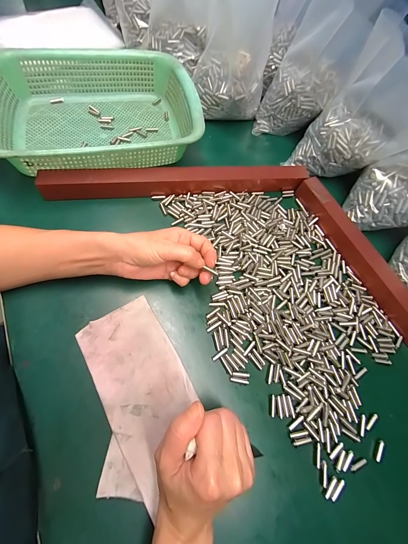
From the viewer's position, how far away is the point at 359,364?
13.67 inches

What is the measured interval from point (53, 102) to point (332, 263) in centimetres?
52.4

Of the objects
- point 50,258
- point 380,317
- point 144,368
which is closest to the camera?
point 50,258

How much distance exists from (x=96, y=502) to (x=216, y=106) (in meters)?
0.53

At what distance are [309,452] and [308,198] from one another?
33.4cm

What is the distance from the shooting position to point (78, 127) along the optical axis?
39.6cm

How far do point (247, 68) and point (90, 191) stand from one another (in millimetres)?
343

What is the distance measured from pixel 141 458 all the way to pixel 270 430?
13.6cm

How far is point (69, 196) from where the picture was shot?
1.148 ft

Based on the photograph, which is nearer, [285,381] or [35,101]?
[285,381]

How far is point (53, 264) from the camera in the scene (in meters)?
0.28

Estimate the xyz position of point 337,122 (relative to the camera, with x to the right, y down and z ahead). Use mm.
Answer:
(209, -239, 372)

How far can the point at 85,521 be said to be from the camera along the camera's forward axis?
25.9 centimetres

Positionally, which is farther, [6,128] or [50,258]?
[6,128]

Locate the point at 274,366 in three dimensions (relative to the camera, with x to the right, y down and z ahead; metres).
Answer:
(0.082, 0.104, 0.327)

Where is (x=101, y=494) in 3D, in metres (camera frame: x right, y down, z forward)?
(-0.093, 0.193, 0.266)

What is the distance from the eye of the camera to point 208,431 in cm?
22.4

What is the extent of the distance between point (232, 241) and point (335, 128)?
243 mm

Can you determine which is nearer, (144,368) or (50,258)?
(50,258)

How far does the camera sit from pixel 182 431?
22.3 cm

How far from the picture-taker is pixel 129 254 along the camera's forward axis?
0.27 m

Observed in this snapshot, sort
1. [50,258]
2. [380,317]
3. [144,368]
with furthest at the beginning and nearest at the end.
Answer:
[380,317] > [144,368] > [50,258]

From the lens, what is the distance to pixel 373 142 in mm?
368
